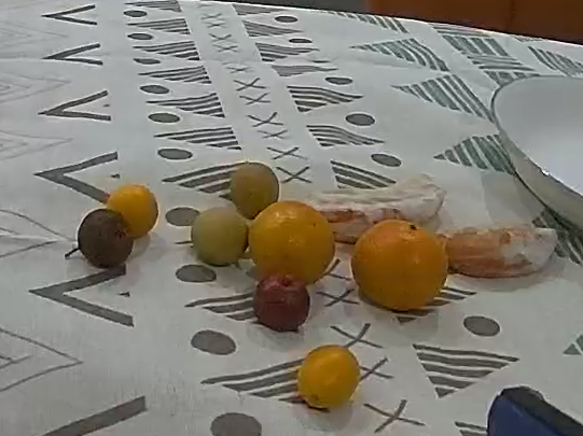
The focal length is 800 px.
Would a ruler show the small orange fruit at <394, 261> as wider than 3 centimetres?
Yes

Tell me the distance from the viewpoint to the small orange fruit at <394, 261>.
34.9 centimetres

